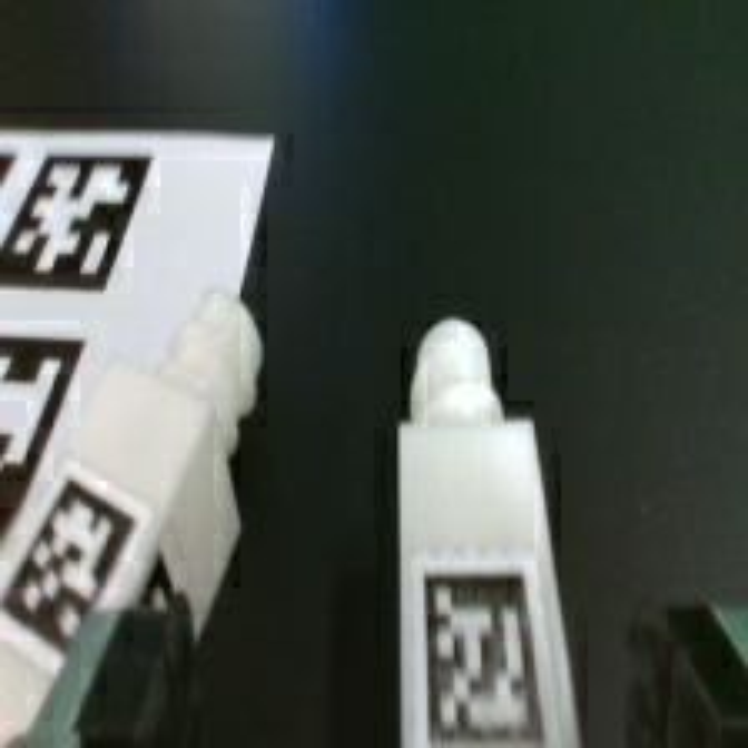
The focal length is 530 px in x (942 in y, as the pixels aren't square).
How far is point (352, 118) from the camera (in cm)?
23.0
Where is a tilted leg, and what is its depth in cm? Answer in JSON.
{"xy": [151, 502], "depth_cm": 11.4}
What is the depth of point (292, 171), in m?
0.21
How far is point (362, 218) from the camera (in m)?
0.20
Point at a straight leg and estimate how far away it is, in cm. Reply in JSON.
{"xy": [469, 552], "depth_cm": 10.6}
